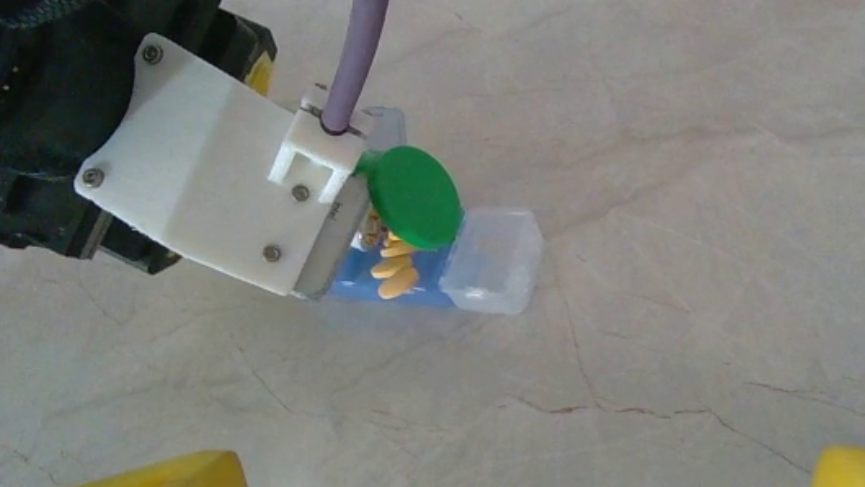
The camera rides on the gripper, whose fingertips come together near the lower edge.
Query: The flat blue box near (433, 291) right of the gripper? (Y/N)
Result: N.
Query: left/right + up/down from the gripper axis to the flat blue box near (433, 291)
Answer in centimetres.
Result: 3 left, then 5 down
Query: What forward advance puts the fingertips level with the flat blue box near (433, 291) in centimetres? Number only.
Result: 14
